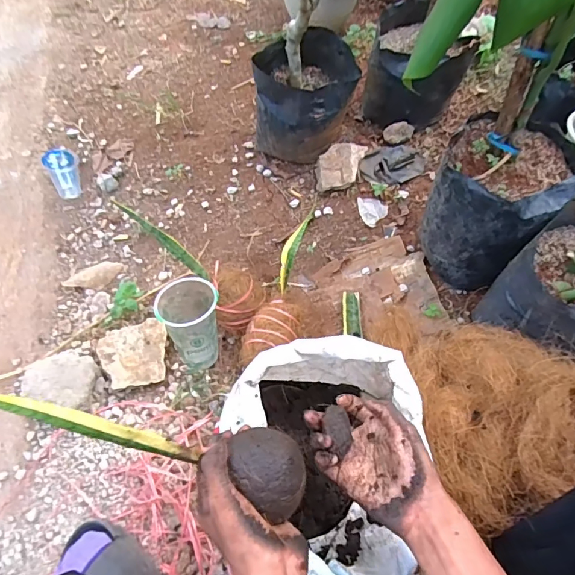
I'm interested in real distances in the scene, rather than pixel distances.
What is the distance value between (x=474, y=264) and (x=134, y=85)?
0.924 meters

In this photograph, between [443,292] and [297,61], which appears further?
[297,61]

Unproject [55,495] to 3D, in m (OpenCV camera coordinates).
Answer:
(-0.339, 0.303, 0.627)

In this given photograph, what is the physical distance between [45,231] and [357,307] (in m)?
0.640

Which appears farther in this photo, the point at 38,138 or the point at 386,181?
the point at 38,138

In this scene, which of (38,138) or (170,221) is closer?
(170,221)

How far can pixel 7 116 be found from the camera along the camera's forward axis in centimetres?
102.5

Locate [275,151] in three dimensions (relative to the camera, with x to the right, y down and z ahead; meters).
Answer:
(-0.026, -0.291, 0.920)

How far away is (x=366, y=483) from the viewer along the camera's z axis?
0.394 metres

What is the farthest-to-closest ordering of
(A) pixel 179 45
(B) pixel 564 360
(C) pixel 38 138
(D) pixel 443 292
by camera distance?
(A) pixel 179 45 > (C) pixel 38 138 > (D) pixel 443 292 > (B) pixel 564 360

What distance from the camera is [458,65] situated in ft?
2.843

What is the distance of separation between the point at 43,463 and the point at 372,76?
939 millimetres

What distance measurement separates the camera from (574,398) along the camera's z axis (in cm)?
50.2

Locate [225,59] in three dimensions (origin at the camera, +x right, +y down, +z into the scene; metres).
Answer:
(-0.162, -0.597, 1.126)

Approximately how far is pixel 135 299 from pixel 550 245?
671 mm

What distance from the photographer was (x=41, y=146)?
97.6 cm

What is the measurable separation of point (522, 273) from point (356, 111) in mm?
605

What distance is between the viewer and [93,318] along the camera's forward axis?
77.8 centimetres

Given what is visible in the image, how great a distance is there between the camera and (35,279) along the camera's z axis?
2.682 ft

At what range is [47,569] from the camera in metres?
0.583

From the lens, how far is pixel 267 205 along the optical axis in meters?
0.902

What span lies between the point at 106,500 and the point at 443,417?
48.5 cm

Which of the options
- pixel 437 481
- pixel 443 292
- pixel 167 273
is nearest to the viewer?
pixel 437 481
